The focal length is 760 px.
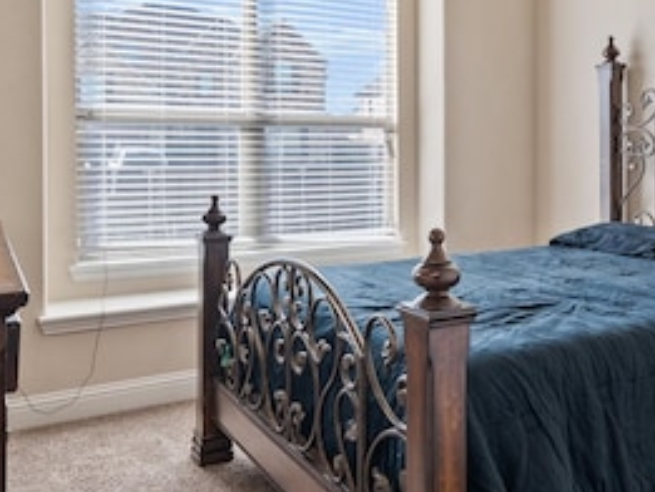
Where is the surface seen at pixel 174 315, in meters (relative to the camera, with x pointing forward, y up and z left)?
(3.67, -0.29, 0.67)

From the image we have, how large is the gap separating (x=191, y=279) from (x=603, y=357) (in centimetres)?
249

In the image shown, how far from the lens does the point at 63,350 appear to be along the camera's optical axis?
349 centimetres

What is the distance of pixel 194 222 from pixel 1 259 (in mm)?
2161

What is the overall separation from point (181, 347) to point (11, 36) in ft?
5.05

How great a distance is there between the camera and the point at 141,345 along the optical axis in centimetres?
364

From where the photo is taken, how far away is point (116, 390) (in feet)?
11.8

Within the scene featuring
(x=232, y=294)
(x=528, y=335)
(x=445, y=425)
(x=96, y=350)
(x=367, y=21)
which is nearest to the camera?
(x=445, y=425)

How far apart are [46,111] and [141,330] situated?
1068 millimetres

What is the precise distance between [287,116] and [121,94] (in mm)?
836

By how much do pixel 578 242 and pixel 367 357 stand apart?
77.5 inches

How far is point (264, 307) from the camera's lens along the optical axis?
2.51 metres

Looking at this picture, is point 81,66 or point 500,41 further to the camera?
point 500,41

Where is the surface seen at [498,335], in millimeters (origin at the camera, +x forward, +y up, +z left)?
(1866, -214, -424)

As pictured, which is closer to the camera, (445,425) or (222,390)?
(445,425)

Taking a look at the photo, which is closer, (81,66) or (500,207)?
(81,66)

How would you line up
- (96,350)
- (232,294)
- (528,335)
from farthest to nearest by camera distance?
(96,350), (232,294), (528,335)

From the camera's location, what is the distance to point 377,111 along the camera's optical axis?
4.32m

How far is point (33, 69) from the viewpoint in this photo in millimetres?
3256

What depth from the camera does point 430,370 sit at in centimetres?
149

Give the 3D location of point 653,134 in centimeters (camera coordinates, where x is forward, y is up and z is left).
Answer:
(360, 55, -163)

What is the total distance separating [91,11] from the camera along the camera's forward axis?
3596 millimetres

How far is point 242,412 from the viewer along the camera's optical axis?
264 cm
